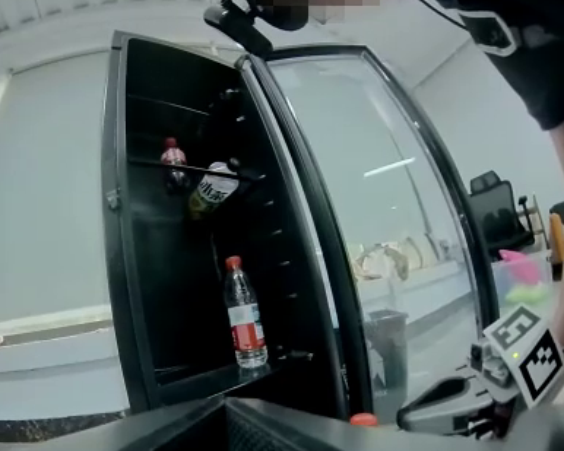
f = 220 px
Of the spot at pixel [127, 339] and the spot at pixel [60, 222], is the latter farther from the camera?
Yes
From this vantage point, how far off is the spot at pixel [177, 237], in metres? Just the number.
0.57
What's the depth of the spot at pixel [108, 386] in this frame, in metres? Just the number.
0.46
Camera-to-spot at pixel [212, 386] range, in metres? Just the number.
0.27
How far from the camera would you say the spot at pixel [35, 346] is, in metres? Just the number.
0.37
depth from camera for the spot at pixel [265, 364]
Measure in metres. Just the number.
0.38
